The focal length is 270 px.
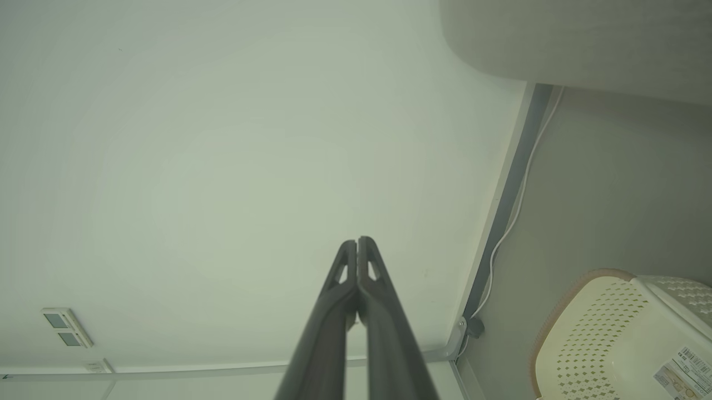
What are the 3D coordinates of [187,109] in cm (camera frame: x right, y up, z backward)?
(-33.8, 22.5, -54.6)

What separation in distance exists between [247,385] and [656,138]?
1.19m

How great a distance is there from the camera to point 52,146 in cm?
54.0

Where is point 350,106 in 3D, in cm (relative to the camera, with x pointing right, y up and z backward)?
(-1.0, 24.5, -58.8)

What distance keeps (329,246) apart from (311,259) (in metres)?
0.06

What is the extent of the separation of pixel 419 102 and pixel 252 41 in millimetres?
353

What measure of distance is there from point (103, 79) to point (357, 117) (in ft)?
1.62

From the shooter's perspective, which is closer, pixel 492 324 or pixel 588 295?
pixel 588 295

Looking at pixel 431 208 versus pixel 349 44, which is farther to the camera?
pixel 431 208

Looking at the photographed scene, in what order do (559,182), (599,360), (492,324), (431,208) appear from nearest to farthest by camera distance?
(599,360), (559,182), (431,208), (492,324)

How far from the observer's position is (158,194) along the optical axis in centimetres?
62.4

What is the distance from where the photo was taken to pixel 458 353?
1030mm

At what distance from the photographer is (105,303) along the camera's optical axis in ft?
2.49

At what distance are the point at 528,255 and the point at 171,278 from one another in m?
0.95

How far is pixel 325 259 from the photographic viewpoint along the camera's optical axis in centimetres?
77.7

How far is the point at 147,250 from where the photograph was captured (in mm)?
693

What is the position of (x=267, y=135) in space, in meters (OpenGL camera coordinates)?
(-0.190, 0.185, -0.594)

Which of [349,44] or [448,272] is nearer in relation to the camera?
[349,44]

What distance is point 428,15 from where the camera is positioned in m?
0.52

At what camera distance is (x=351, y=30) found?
518 millimetres

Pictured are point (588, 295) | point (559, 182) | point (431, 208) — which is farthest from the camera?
point (431, 208)

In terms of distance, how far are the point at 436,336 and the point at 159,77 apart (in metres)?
1.10

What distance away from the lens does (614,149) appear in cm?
47.2
